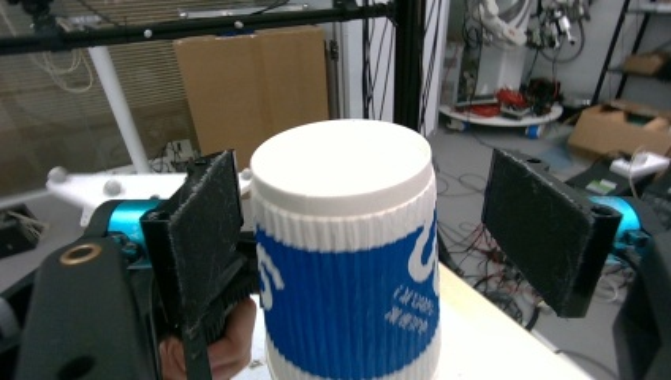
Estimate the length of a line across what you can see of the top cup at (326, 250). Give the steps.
Physical size ≈ 5.5 cm
Edges: (256, 253), (435, 247)
Size in pixels = √((435 - 256)² + (253 - 247)²) = 179 px
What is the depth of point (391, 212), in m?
0.09
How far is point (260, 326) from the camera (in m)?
0.51
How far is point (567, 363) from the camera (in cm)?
45.3
